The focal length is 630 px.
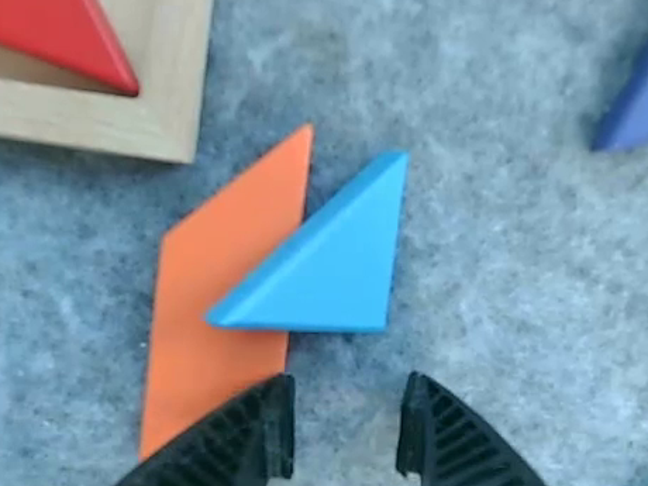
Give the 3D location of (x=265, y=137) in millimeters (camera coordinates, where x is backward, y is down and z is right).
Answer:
(-123, -20, -11)

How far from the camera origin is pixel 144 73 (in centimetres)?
11.5

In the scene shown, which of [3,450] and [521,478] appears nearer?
[521,478]

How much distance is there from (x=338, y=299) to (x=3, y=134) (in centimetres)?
6.5

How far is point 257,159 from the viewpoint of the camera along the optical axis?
0.123m

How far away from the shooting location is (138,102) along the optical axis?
115 mm

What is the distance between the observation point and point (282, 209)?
116mm

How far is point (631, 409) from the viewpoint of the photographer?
0.422 feet

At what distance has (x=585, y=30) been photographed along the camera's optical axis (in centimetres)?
12.4

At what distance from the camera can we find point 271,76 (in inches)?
4.81

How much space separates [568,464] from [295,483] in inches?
2.22

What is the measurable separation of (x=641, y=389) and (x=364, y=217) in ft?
0.227

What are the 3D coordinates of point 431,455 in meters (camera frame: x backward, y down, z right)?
(-0.097, 0.033, 0.017)

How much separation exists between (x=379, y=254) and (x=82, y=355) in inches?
2.41

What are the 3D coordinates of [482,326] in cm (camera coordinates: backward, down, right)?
(-12.6, 1.7, 3.2)

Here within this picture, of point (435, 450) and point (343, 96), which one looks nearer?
point (435, 450)

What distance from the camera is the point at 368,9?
0.122m

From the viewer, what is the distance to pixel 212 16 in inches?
4.77

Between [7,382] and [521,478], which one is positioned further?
[7,382]

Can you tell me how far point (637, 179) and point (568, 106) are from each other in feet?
0.066

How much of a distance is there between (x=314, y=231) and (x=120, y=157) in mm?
42
